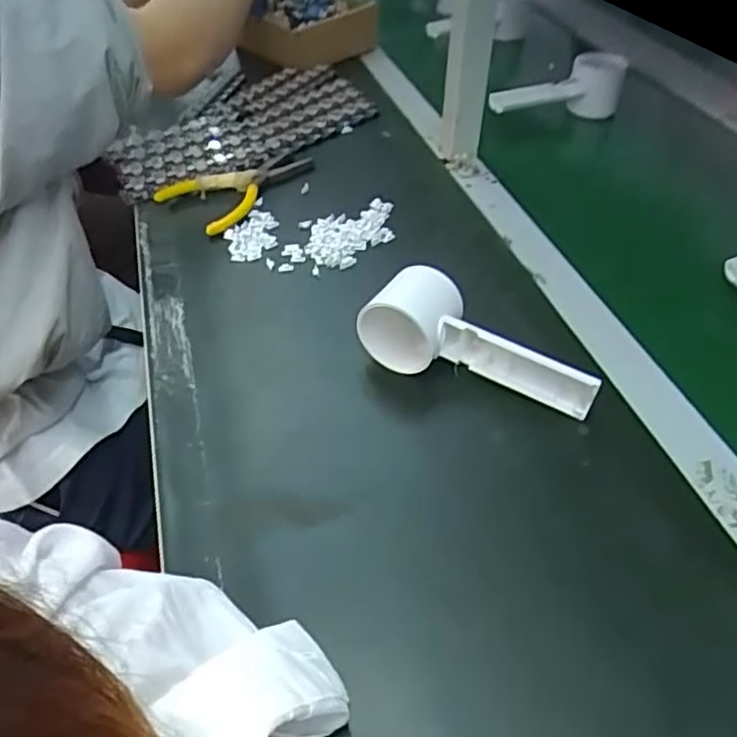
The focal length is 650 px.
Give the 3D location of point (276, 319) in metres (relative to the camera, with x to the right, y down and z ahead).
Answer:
(-0.070, -0.038, 0.498)

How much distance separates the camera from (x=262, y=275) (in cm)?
54.4

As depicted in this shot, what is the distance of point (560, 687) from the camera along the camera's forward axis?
351 mm

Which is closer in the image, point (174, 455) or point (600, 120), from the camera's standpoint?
point (174, 455)

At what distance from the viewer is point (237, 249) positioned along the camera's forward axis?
0.561 meters

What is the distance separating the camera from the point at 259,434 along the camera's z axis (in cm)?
41.7

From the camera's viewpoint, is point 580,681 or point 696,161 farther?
point 696,161

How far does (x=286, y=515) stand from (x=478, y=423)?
0.457 feet

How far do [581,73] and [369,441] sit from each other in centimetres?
53.9

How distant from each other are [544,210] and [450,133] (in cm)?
23.8

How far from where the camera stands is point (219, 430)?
16.41 inches

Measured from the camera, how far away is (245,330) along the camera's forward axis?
1.610ft

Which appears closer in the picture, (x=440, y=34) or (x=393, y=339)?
(x=393, y=339)

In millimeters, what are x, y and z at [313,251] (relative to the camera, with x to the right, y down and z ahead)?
(-46, -98, 548)

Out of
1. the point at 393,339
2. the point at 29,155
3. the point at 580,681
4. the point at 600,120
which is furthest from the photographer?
the point at 600,120

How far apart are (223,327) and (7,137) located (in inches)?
8.37

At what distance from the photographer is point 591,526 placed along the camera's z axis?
0.385m

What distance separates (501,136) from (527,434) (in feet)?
1.435

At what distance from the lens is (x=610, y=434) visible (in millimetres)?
406

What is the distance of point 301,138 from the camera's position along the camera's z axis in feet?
2.187

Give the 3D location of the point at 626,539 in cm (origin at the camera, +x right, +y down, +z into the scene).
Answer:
(14.9, 9.9, 37.8)

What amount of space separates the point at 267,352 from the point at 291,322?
0.037 m

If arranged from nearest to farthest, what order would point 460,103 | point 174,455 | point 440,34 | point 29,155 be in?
1. point 174,455
2. point 29,155
3. point 460,103
4. point 440,34
